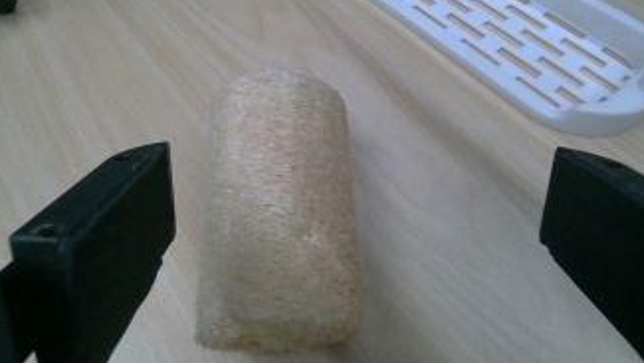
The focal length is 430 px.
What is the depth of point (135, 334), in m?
0.147
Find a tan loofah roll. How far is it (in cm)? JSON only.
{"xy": [278, 304], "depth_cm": 10.6}
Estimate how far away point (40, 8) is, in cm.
24.2
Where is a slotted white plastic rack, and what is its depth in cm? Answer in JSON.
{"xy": [561, 52], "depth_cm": 20.1}
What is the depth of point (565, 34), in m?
0.206
